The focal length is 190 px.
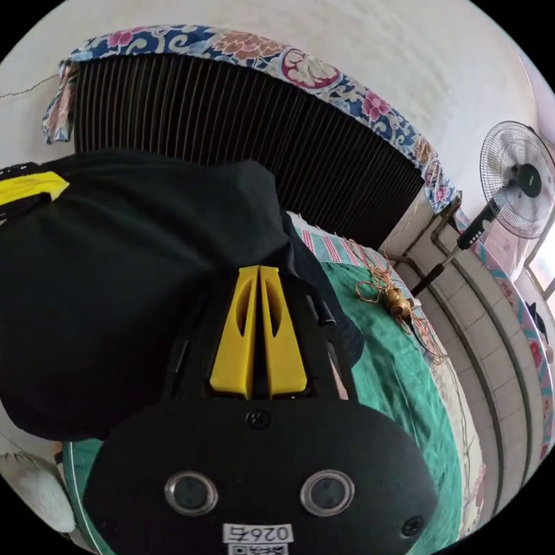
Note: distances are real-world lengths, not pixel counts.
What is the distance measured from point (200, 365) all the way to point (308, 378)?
0.040 m

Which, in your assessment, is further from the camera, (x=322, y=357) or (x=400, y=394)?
(x=400, y=394)

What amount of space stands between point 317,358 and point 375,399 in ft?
1.322

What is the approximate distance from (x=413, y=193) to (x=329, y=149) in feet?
1.583

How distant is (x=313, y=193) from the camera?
615mm

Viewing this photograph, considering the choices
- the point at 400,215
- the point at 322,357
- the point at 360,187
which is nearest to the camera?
the point at 322,357

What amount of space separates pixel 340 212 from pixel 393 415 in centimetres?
67.2

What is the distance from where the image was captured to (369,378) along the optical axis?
0.367m

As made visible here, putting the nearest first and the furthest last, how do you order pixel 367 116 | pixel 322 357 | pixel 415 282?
1. pixel 322 357
2. pixel 367 116
3. pixel 415 282

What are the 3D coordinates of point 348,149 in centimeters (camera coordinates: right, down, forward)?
(23.6, -40.6, 51.2)

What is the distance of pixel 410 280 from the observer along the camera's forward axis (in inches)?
46.95

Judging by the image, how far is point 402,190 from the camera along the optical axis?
66.7 centimetres

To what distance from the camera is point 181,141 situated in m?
0.390

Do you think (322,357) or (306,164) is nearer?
(322,357)

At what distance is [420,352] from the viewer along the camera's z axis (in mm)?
450

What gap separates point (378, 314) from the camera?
491 millimetres

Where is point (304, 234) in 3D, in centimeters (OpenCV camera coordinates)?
(8.9, -13.8, 60.6)

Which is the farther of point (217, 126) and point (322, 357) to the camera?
point (217, 126)

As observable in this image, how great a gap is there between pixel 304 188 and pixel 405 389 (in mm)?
645

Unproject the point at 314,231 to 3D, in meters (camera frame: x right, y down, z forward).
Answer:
(0.130, -0.156, 0.642)

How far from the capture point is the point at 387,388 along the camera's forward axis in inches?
14.12

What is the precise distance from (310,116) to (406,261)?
117.0 cm

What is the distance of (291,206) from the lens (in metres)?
0.633
